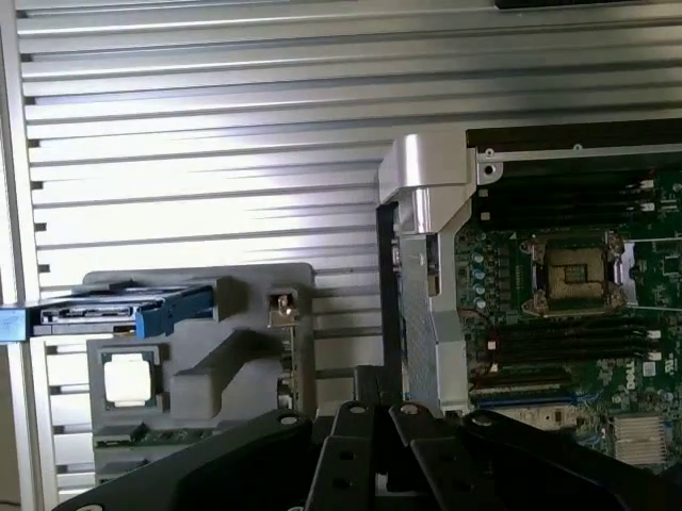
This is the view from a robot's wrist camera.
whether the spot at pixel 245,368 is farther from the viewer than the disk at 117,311 yes
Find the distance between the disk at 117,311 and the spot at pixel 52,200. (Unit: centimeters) Best guess: 22.6 centimeters.
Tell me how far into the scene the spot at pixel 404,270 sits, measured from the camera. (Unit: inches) It's about 13.4 inches away.
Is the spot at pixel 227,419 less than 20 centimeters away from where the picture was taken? no
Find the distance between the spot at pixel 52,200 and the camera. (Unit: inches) Its depth is about 15.8 inches.
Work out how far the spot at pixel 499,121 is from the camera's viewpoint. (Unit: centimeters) Approximately 39.8 centimeters.
